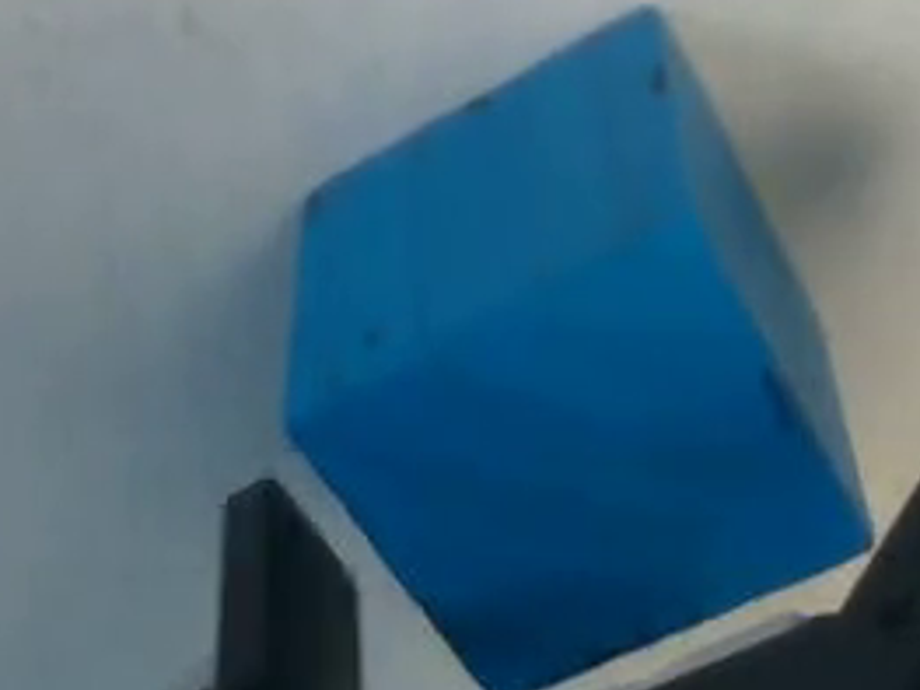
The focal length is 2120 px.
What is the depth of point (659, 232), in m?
0.21
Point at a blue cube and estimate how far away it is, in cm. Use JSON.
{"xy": [564, 394], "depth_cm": 22.2}
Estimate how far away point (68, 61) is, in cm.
25.8
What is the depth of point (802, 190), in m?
0.27
